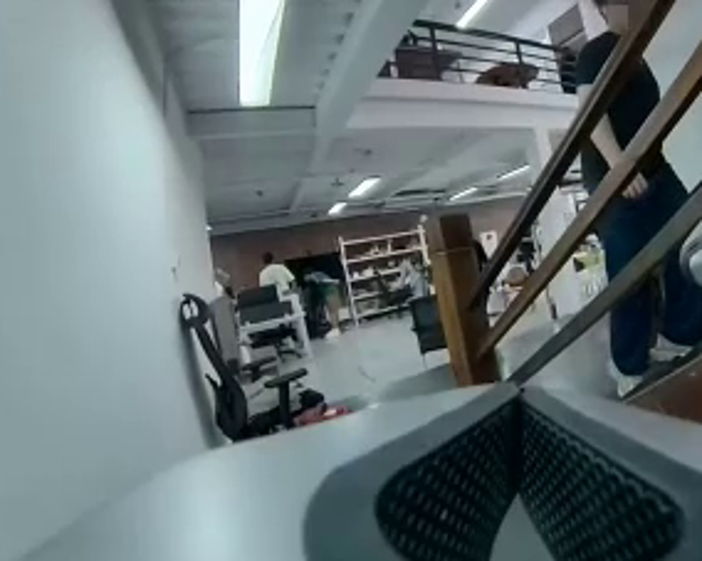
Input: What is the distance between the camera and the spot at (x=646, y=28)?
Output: It's 50cm away.
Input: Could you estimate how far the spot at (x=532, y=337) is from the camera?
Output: Around 396cm.
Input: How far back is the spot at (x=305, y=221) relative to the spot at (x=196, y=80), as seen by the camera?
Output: 416cm behind.
